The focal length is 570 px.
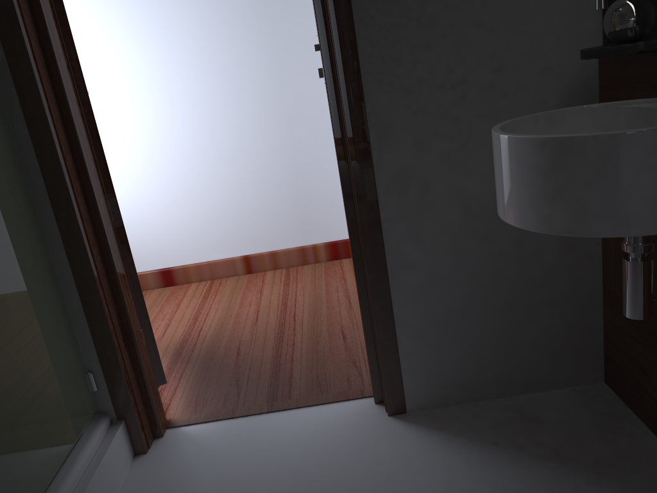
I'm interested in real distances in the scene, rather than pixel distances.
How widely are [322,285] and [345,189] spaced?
1325 mm

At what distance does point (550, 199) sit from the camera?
3.10ft

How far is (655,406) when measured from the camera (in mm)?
1447

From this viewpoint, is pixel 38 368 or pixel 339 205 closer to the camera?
pixel 38 368

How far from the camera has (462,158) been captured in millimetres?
1518

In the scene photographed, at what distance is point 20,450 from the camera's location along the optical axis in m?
1.28

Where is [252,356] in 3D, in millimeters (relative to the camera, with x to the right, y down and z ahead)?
(-301, 436, 2253)

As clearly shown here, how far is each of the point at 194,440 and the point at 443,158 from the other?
114 cm

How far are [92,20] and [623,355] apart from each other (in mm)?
2776

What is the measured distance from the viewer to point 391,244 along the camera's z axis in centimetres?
158

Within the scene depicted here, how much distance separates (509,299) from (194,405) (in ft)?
3.65

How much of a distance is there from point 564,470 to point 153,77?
8.43 feet

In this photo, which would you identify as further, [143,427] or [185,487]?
[143,427]

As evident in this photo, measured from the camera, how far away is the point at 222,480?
1574 mm

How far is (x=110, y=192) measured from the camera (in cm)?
169

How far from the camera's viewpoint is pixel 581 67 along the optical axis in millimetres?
1458

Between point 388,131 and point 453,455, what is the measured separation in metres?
0.88

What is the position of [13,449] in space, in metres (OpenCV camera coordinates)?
(-0.70, 0.45, 1.26)

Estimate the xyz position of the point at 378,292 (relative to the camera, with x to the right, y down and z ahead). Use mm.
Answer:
(143, 131, 1619)

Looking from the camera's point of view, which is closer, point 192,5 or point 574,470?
point 574,470

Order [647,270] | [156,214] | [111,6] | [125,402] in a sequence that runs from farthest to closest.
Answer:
1. [156,214]
2. [111,6]
3. [125,402]
4. [647,270]

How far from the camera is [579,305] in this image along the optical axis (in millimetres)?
1651

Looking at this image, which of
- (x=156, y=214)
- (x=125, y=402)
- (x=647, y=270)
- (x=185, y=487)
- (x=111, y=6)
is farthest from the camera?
(x=156, y=214)
